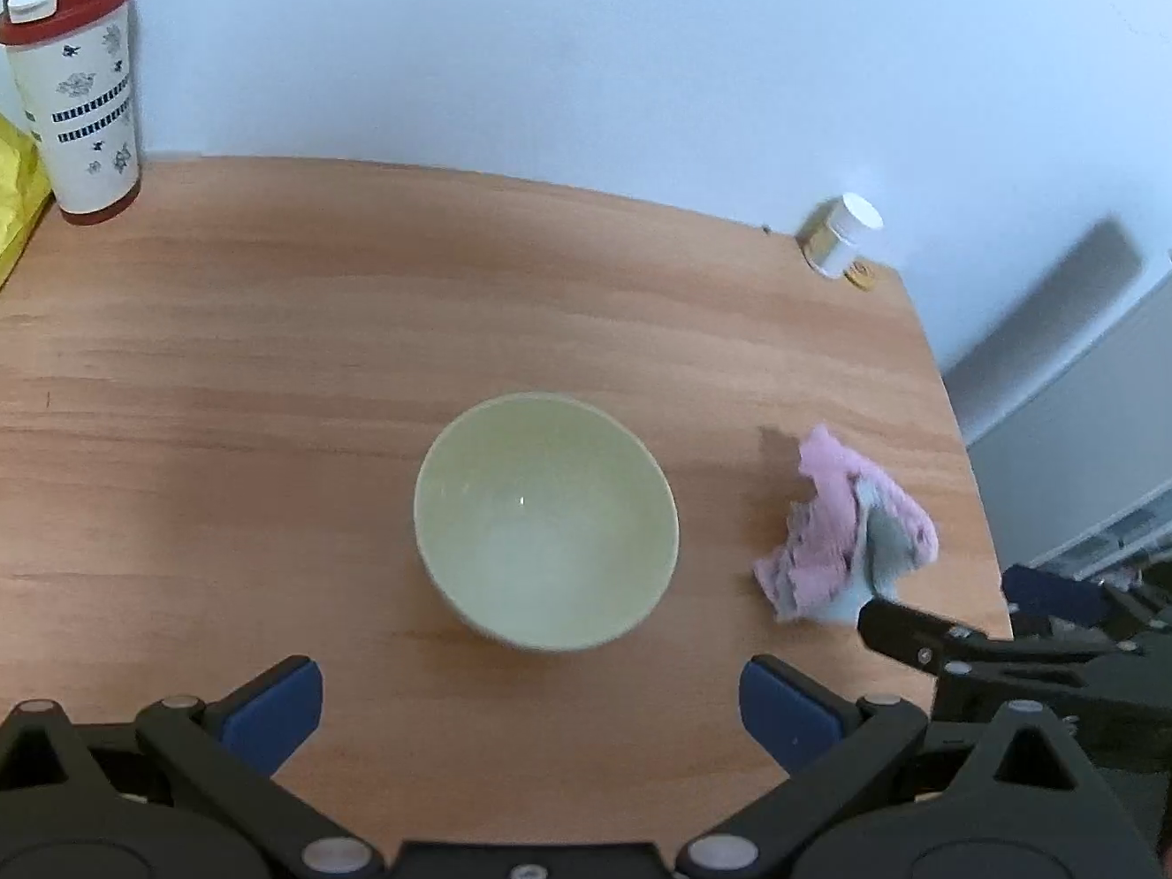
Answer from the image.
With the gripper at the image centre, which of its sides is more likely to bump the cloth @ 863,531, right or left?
Right.

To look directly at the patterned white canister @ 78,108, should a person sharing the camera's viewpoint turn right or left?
Left.

